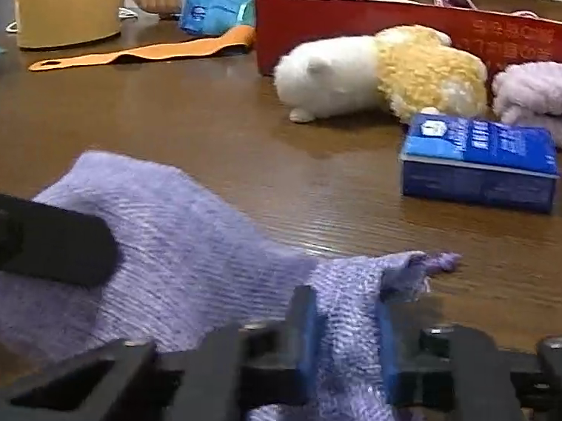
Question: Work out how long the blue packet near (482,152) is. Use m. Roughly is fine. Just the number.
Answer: 0.07

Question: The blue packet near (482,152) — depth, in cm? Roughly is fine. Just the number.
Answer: 24

